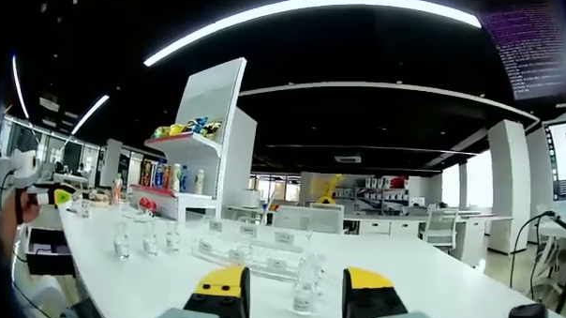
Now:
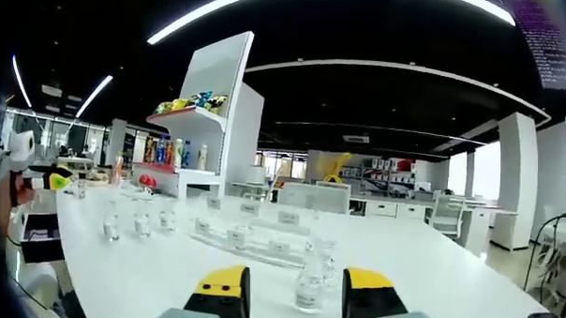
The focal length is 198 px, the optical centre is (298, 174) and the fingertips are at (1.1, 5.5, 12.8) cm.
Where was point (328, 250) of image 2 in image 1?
[320, 262]
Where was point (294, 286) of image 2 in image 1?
[291, 294]
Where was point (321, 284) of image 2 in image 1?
[313, 291]
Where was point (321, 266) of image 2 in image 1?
[313, 274]
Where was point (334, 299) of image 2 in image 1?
[326, 305]
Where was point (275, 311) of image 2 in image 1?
[274, 314]
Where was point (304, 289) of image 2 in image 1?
[300, 294]
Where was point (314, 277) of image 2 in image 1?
[307, 283]
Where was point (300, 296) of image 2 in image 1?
[297, 301]
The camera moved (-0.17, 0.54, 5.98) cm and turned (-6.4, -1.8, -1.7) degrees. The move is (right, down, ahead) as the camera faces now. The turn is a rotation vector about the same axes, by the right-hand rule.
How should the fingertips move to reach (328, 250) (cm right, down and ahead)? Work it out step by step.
Match in image 1: (320, 262)
Lens distortion: too large to triangulate
Depth by eye ≈ 29.6 cm
Right of the camera ≈ 4.8 cm
Down from the camera ≈ 12.2 cm
From the fingertips = (right, down, depth) − fingertips = (4.8, 12.2, 29.6) − (1.1, 5.5, 12.8) = (3.7, 6.7, 16.8) cm
Is that point where the fingertips would close? no
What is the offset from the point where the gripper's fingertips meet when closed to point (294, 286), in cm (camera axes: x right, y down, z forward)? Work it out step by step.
Match in image 1: (291, 294)
Lens distortion: too large to triangulate
Depth by eye ≈ 31.9 cm
Right of the camera ≈ -0.7 cm
Down from the camera ≈ 20.4 cm
From the fingertips = (right, down, depth) − fingertips = (-0.7, 20.4, 31.9) − (1.1, 5.5, 12.8) = (-1.8, 14.9, 19.1) cm
Is that point where the fingertips would close? no
